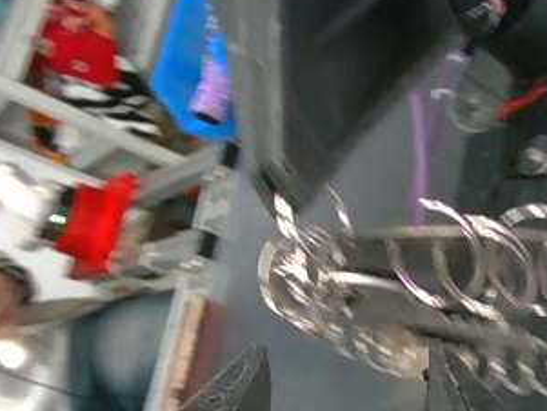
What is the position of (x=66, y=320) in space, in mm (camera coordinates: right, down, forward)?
(-311, 177, 1127)

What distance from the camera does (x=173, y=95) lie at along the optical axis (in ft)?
2.91

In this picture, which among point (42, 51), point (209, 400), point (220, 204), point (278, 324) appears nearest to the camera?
point (209, 400)

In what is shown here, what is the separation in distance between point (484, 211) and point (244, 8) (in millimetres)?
383

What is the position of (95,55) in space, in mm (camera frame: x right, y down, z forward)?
(-503, -426, 2189)

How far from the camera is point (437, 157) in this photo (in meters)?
0.58

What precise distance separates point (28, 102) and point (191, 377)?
1.54 meters

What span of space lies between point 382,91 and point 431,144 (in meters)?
0.43

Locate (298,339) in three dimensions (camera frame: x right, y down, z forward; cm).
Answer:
(2.4, 12.2, 64.9)

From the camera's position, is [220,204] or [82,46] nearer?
[220,204]

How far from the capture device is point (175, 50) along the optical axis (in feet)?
2.97

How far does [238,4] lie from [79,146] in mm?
2313

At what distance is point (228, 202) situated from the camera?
0.88 metres

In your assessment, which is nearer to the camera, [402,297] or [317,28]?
[402,297]

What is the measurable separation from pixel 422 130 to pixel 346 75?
0.45 meters

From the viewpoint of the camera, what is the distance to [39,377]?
3.548ft

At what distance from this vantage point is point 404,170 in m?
0.61

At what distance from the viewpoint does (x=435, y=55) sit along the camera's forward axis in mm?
187

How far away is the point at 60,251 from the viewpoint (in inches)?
43.28

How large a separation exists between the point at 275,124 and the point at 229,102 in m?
0.66

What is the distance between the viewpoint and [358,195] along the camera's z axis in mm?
652

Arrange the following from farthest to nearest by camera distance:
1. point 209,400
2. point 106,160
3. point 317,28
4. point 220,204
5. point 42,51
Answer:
1. point 106,160
2. point 42,51
3. point 220,204
4. point 317,28
5. point 209,400
